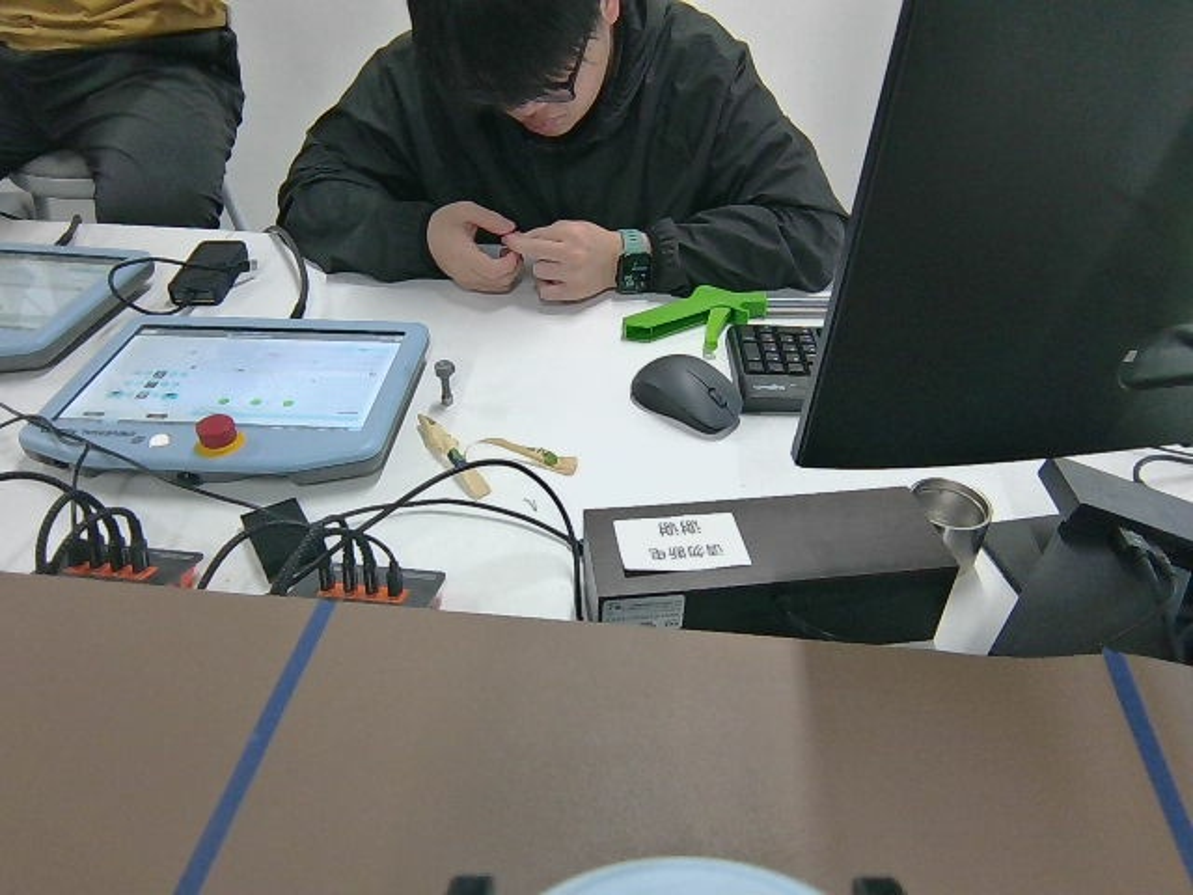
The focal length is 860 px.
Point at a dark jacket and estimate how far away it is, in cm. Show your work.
Location: (685, 153)
Endpoints: (311, 129), (816, 154)
Span in pixels = √((816 − 311)² + (154 − 129)²) = 506 px
True span ≈ 61.5 cm
Distance = focal length × true span ÷ span in pixels = 860 × 61.5 ÷ 506 = 104.5 cm
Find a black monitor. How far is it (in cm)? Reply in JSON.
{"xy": [1009, 321], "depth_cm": 44.4}
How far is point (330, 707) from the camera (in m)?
0.402
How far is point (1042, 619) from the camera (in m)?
0.539
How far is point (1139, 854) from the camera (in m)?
0.350
